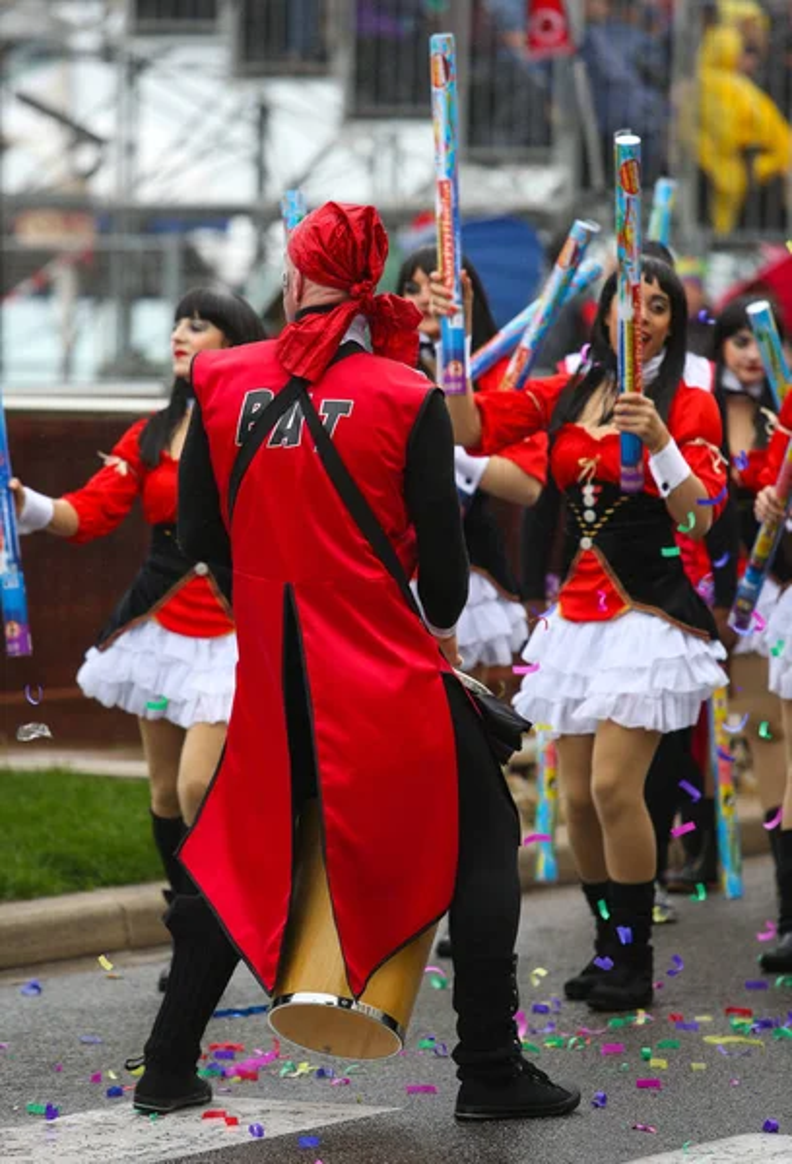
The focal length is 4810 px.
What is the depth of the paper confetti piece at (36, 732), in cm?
1308.6
